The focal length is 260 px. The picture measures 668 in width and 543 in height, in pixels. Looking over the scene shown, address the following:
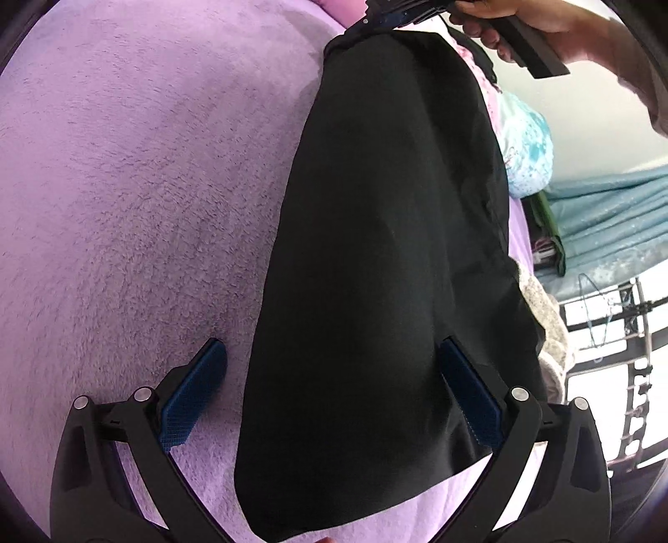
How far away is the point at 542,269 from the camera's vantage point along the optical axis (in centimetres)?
92.3

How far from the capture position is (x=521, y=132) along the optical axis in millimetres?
474

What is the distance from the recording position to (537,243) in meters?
0.739

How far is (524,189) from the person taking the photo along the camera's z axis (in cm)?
61.2

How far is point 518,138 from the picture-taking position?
47.6 cm

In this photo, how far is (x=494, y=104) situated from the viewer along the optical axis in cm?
41.8

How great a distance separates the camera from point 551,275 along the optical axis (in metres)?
0.885
